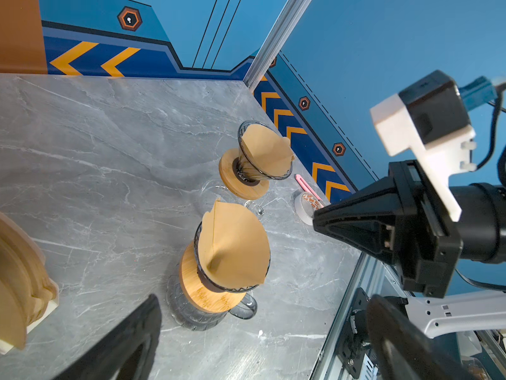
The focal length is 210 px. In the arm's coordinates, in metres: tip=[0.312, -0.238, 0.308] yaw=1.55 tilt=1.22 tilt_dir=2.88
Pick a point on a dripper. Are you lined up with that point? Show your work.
Dripper: at (242, 289)
Where the gripper would land if it went straight down: (138, 351)
Offset right in the image ≈ 0.055 m
Offset up in the image ≈ 0.043 m
Image right, in the arm's axes = (cos(yaw), sin(yaw)) = (cos(1.55), sin(1.55)) = (0.021, 1.000)
Image up, in the arm's axes = (-sin(yaw), cos(yaw)) = (-1.000, 0.021)
Move = offset right × image right + offset up × image up = 0.055 × (0.021, 1.000) + 0.043 × (-1.000, 0.021) = (-0.042, 0.056) m
Target = tip + move = (0.312, -0.238) + (-0.042, 0.056) = (0.270, -0.182) m
Length of the move = √((-0.042)² + 0.056²) = 0.070 m
Lined up (within 0.02 m)? 0.070 ≥ 0.02, so no
